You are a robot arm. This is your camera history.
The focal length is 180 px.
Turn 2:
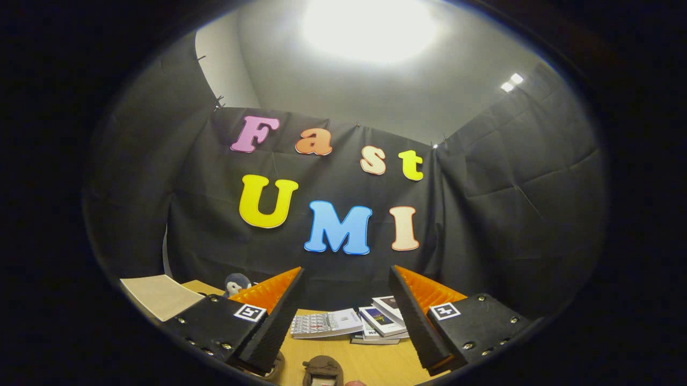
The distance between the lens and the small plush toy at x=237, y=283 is forty-three centimetres.
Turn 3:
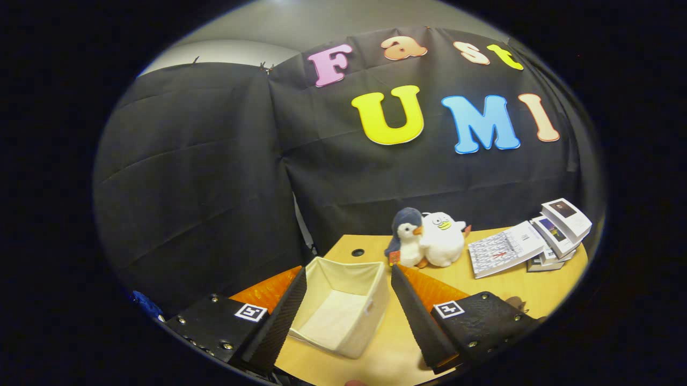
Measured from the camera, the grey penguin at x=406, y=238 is forty-seven centimetres away.
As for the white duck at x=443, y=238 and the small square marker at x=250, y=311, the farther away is the white duck.
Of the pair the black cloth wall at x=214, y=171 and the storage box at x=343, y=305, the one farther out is the black cloth wall.
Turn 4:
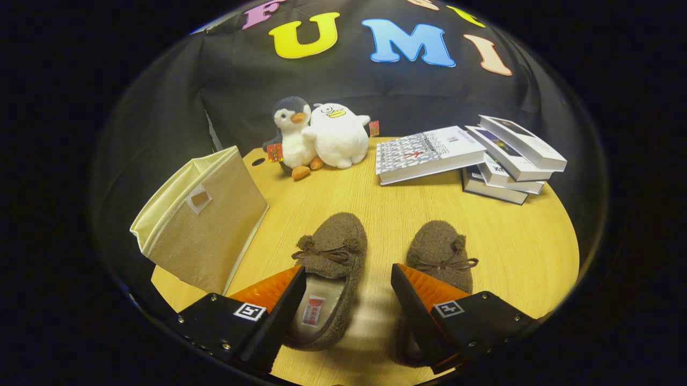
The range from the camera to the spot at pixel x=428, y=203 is thirty centimetres.
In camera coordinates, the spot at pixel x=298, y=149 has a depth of forty centimetres.
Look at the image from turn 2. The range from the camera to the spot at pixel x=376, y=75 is one hundred fifty-one centimetres.
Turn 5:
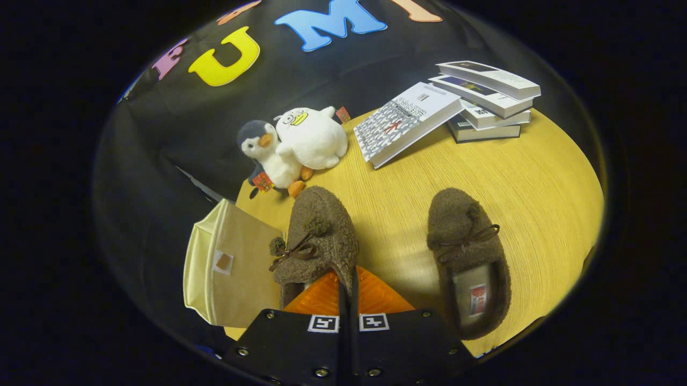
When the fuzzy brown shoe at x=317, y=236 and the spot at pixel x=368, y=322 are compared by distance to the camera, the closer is the spot at pixel x=368, y=322.
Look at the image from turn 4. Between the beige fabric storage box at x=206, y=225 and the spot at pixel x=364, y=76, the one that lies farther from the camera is the spot at pixel x=364, y=76.
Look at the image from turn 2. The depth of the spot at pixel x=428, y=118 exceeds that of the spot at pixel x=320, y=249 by one hundred six centimetres.
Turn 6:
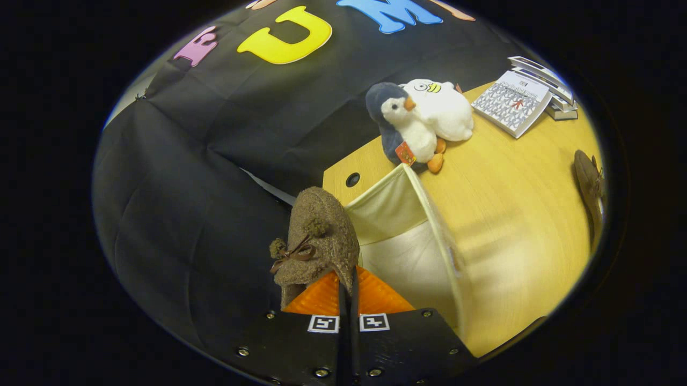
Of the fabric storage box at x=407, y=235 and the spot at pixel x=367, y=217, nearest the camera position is the spot at pixel x=367, y=217.
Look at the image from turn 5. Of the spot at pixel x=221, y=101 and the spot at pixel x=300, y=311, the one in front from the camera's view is the spot at pixel x=300, y=311.
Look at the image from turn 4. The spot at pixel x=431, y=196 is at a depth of thirty-one centimetres.
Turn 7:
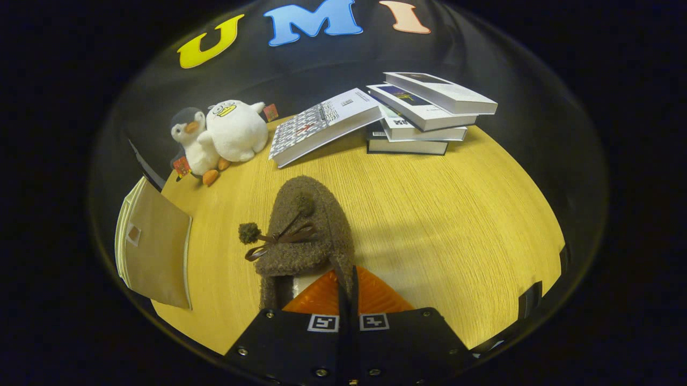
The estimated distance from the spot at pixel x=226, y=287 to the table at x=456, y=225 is thirty-eight centimetres.
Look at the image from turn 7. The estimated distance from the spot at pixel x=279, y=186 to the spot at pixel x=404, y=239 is twenty-four centimetres.
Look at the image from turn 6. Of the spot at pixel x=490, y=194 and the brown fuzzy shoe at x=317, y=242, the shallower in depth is the brown fuzzy shoe at x=317, y=242.
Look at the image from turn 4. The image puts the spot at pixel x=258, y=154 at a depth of sixty-four centimetres.
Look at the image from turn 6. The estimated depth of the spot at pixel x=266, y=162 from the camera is seventy centimetres.
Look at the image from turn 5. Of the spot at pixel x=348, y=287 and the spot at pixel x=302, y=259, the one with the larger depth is the spot at pixel x=302, y=259.
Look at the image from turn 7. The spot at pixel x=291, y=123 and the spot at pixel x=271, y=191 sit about twenty centimetres from each other.
